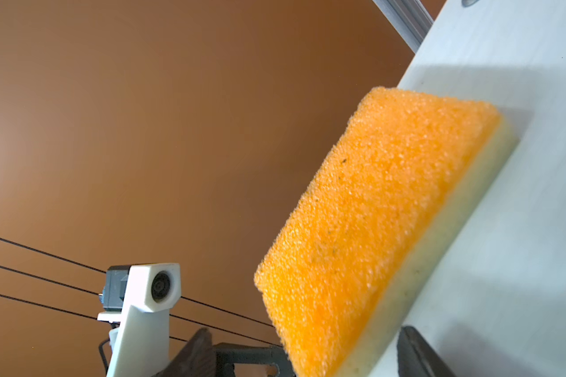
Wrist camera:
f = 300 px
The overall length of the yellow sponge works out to 4 inches.
